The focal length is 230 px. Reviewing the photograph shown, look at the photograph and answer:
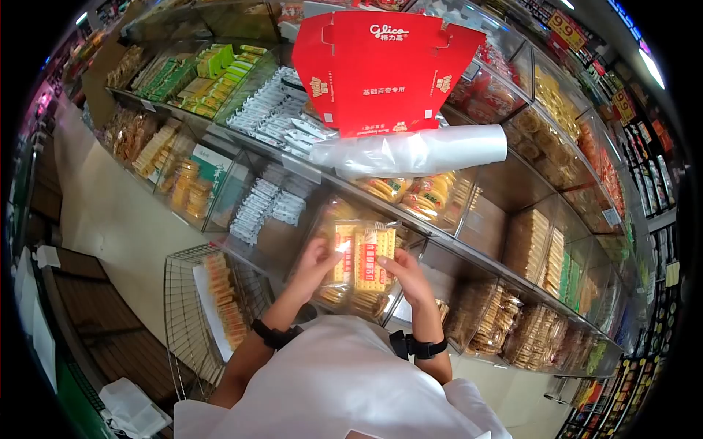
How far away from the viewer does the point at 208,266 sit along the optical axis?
770 mm

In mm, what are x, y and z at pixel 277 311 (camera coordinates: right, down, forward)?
(-120, 146, 343)

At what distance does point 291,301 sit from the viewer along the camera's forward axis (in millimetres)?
354

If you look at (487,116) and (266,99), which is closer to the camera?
(487,116)

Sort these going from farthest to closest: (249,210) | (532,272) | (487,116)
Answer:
(249,210) > (532,272) > (487,116)

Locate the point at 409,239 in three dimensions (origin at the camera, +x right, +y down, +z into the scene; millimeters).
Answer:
(180, 46, 666)

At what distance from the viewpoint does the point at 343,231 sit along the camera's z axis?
1.291 ft

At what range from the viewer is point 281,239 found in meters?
0.783

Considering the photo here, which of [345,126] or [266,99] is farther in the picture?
[266,99]

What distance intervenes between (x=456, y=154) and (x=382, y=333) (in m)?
0.405

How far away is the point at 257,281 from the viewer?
0.846 m

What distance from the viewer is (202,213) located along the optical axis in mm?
672

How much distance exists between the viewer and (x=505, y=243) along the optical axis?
61.9 cm

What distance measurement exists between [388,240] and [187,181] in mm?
715

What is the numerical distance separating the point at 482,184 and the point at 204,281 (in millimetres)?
1113

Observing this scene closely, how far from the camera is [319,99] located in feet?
1.149

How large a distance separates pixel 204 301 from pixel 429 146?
999mm

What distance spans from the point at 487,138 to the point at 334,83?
301 millimetres

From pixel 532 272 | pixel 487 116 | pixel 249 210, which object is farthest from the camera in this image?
pixel 249 210

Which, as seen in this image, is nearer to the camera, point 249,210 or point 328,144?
point 328,144

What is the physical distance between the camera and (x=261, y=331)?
32.4cm

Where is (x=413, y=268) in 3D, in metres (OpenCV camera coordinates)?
(0.108, 0.074, 0.367)

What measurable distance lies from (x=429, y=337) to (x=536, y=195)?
590 mm
